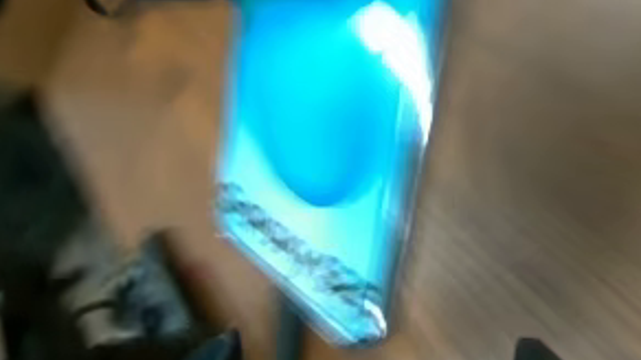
- Depth estimate for the spot at x=361, y=231, please. In millimeters, please.
- 162 millimeters.
- Which is the closer of the two, the spot at x=229, y=145 or the spot at x=484, y=159?
- The spot at x=229, y=145.
- Does the spot at x=51, y=154 lie farther from the camera than the spot at x=516, y=222? (Y/N)
- Y.
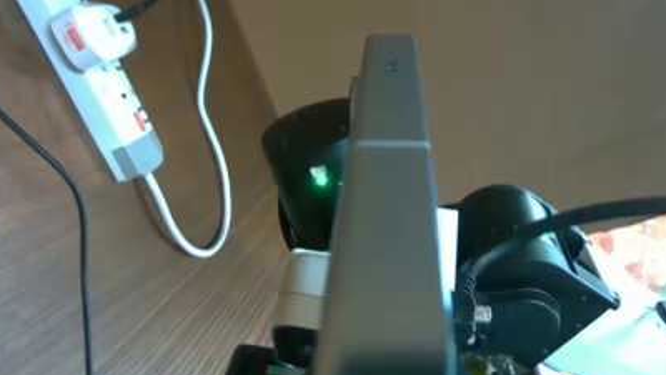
- Depth estimate for the spot at x=528, y=204, please. In millimeters, please.
- 277 millimeters.
- Which is the closer of the two, the spot at x=59, y=339 or the spot at x=585, y=294?
- The spot at x=585, y=294.
- Does the spot at x=225, y=154 lie farther from the camera than the spot at x=114, y=54? (Y/N)
- Y.
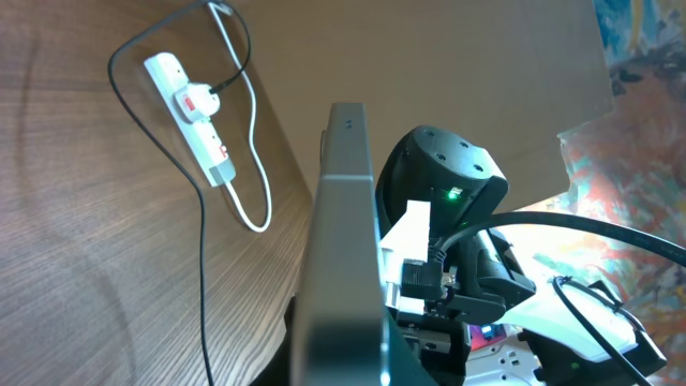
- Depth estimate for the spot at x=465, y=336, please. In millimeters, please.
- 185 millimeters.
- Which is the closer of the two, the spot at x=661, y=276 or the spot at x=249, y=103?
- The spot at x=249, y=103.
- Does the spot at x=224, y=169 lie farther from the camera than the spot at x=652, y=150? (Y/N)
- N.
